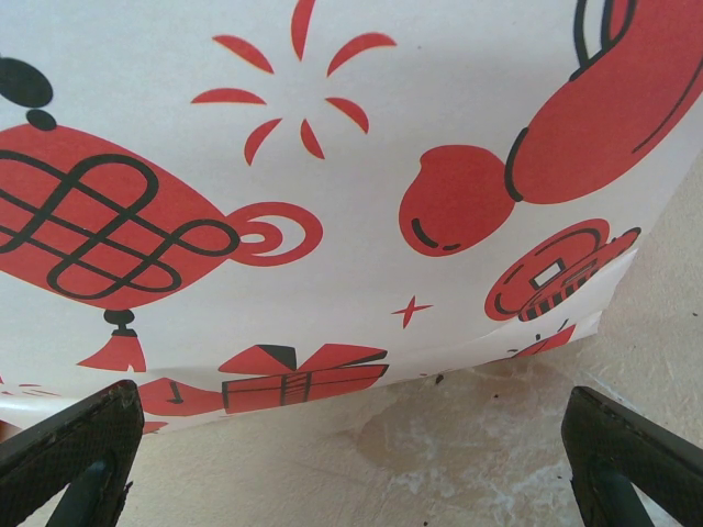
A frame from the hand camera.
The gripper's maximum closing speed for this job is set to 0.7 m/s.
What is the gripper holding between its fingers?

The gripper's fingers are open and nothing appears to be held between them.

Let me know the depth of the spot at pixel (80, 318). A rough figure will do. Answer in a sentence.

The spot at pixel (80, 318) is at a depth of 3 inches.

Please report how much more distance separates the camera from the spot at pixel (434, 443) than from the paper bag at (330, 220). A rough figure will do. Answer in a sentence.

The depth of the spot at pixel (434, 443) minus the depth of the paper bag at (330, 220) comes out to 3 inches.

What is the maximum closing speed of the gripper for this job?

0.7 m/s

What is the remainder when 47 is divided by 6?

5

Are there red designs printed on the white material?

Yes, there are.

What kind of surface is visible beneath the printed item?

A beige, stone-like surface

